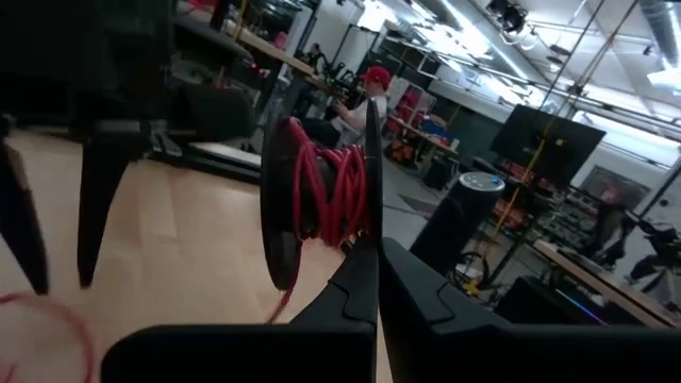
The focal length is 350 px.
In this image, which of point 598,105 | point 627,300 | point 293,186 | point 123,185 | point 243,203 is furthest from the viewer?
point 598,105

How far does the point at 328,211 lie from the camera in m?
0.115

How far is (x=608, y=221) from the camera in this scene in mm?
2285

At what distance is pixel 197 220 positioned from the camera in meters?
0.508

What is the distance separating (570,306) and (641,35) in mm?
3132

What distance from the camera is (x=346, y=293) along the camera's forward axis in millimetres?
67

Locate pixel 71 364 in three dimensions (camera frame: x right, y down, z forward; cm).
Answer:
(-20.7, 13.1, 26.0)

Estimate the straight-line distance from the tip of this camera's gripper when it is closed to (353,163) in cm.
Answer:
3.1

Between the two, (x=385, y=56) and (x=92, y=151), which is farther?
(x=385, y=56)

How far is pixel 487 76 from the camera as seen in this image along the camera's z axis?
5109 mm

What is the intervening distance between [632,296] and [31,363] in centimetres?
242.3

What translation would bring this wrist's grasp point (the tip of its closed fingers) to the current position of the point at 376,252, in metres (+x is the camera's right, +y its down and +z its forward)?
(-0.002, -0.003, -0.021)

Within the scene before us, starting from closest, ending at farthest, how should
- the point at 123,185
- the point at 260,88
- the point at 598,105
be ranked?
1. the point at 123,185
2. the point at 260,88
3. the point at 598,105

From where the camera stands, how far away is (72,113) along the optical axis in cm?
15.8

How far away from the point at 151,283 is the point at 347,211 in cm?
33.7

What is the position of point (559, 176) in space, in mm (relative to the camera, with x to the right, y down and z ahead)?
(1419, -112, 2252)

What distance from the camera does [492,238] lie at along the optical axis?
3.262 meters

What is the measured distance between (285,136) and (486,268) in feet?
8.756

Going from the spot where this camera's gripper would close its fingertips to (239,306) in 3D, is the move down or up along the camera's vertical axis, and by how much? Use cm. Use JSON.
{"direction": "down", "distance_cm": 11.3}

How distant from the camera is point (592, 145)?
210.2cm

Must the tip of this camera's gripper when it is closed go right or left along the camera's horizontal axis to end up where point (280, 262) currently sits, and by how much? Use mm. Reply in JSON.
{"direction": "left", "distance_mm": 32}

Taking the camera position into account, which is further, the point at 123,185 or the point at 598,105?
the point at 598,105

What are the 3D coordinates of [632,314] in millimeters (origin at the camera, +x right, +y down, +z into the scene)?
(1447, 608, 1708)

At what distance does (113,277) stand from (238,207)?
26.5 centimetres

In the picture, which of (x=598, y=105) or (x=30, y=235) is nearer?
(x=30, y=235)

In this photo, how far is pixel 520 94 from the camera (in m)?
4.890

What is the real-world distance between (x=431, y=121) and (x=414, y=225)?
2.380 meters
